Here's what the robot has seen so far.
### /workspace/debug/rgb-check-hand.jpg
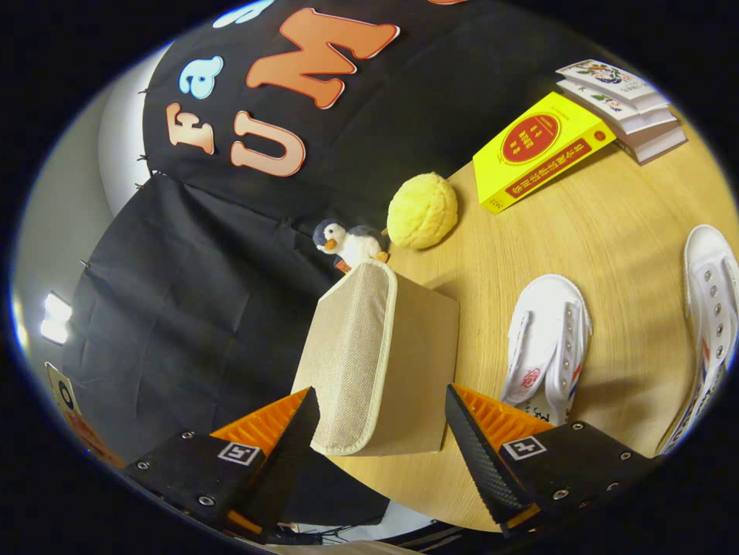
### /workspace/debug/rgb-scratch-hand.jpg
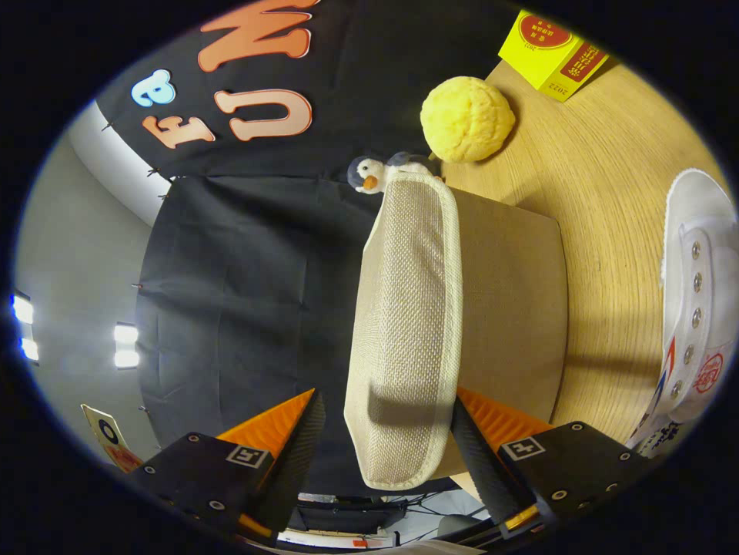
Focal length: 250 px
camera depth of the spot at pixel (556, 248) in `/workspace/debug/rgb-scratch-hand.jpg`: 19 cm.
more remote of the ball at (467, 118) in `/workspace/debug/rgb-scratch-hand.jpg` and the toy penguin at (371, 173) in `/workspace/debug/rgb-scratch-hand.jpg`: The toy penguin.
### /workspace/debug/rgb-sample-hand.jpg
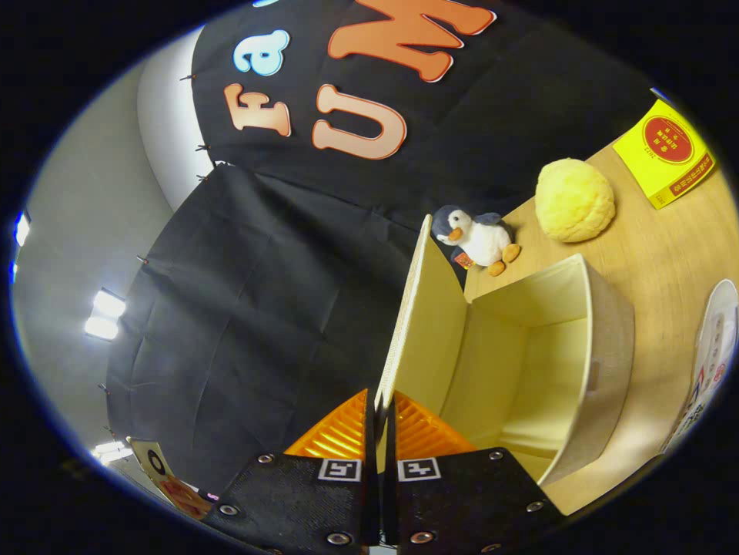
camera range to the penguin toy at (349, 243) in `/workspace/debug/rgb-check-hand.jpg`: 68 cm.
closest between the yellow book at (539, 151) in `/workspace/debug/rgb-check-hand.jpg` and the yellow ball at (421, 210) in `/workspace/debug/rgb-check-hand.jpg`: The yellow book.
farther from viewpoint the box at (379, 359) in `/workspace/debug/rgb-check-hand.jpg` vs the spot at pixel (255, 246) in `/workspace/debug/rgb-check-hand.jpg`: The spot at pixel (255, 246) in `/workspace/debug/rgb-check-hand.jpg`.
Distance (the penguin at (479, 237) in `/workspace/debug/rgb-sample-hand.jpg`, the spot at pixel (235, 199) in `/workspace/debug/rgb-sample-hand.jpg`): 108 cm.
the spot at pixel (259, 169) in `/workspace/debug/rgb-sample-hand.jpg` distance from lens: 100 cm.
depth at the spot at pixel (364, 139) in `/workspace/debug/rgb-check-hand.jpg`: 61 cm.
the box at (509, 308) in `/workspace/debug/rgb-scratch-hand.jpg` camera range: 16 cm.
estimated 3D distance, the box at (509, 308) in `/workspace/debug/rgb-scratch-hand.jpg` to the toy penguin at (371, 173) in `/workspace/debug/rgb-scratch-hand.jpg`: 47 cm.
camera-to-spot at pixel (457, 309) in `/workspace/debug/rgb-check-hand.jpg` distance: 36 cm.
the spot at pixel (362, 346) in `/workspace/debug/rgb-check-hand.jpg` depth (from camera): 25 cm.
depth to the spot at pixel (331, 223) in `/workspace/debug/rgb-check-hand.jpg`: 67 cm.
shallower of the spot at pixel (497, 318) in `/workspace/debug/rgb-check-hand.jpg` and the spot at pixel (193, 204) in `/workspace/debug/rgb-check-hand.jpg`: The spot at pixel (497, 318) in `/workspace/debug/rgb-check-hand.jpg`.
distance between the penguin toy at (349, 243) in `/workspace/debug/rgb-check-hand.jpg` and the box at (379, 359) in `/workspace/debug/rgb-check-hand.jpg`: 49 cm.
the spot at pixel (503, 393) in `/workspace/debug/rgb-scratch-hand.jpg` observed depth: 15 cm.
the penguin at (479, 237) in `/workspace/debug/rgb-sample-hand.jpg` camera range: 55 cm.
